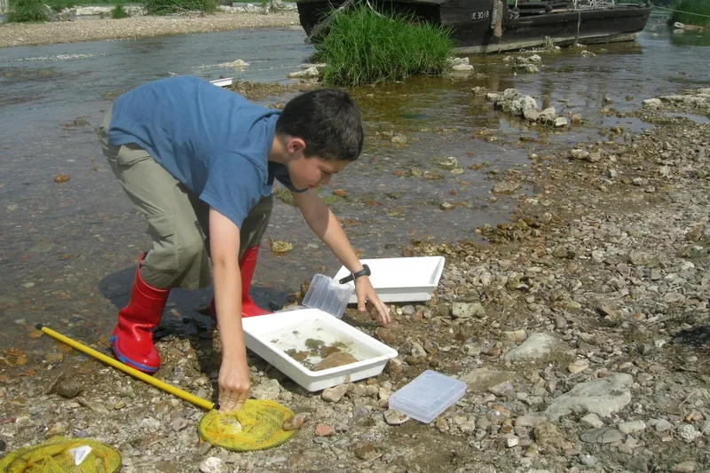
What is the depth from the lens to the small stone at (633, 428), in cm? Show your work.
Edges: (618, 428), (646, 425)
Physical size parallel to the image plane ≈ 9.5 cm
Size in pixels = √((646 - 618)² + (428 - 425)²) = 28 px
Focal length ≈ 720 px
Distance from the camera = focal length × physical size / size in pixels = 720 × 9.5 / 28 = 244.3 cm
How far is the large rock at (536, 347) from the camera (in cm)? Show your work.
Edges: (507, 352), (568, 350)
Physical size parallel to the image plane ≈ 26.4 cm
Size in pixels = √((568 - 507)² + (352 - 350)²) = 61 px
Distance from the camera = focal length × physical size / size in pixels = 720 × 26.4 / 61 = 311.6 cm
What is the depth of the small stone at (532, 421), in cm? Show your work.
Edges: (516, 418), (546, 420)
Physical size parallel to the image plane ≈ 10.7 cm
Size in pixels = √((546 - 516)² + (420 - 418)²) = 30 px
Distance from the camera = focal length × physical size / size in pixels = 720 × 10.7 / 30 = 256.8 cm
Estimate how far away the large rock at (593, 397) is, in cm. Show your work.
Edges: (544, 413), (630, 390)
Physical size parallel to the image plane ≈ 32.5 cm
Size in pixels = √((630 - 544)² + (413 - 390)²) = 89 px
Distance from the camera = focal length × physical size / size in pixels = 720 × 32.5 / 89 = 262.9 cm
